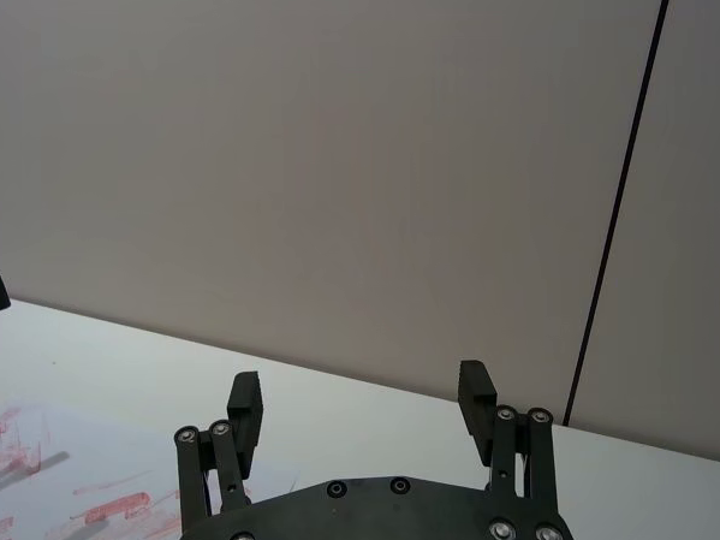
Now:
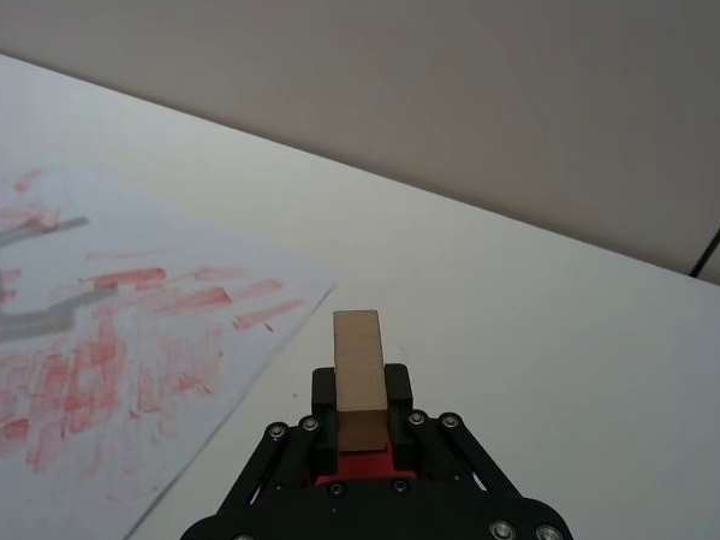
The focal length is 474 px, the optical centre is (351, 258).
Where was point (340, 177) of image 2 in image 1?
[284, 379]
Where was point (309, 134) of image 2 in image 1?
[253, 341]
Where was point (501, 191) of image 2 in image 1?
[414, 375]
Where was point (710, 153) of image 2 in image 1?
[550, 336]
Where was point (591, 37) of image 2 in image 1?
[455, 267]
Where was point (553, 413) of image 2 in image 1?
out of view
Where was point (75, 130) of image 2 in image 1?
[42, 361]
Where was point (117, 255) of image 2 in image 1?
[102, 486]
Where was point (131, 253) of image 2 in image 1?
[115, 481]
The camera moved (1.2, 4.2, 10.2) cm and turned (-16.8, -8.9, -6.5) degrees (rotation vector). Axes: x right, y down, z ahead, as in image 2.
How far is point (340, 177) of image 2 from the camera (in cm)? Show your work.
Match in image 1: (284, 379)
Lens distortion: small
With the camera's turn undone = (284, 379) rotated by (16.8, 8.9, 6.5) degrees = (354, 233)
Shift in y = 233 - 177 = 56 px
Pixels from centre = 233 - 258 = -25 px
Depth = (focal length * move down - pixels from centre * move ahead) / shift = (474 * 4.2 - (-25) * 10.2) / 56 = (1990.8 - (-255)) / 56 = 2245.8 / 56 = 40.1 cm
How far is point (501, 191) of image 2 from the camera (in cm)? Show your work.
Match in image 1: (414, 375)
Lens distortion: small
With the camera's turn undone = (414, 375) rotated by (16.8, 8.9, 6.5) degrees = (482, 246)
Shift in y = 246 - 191 = 55 px
Pixels from centre = 246 - 258 = -12 px
Depth = (focal length * move down - pixels from centre * move ahead) / shift = (474 * 4.2 - (-12) * 10.2) / 55 = (1990.8 - (-122.4)) / 55 = 2113.2 / 55 = 38.4 cm
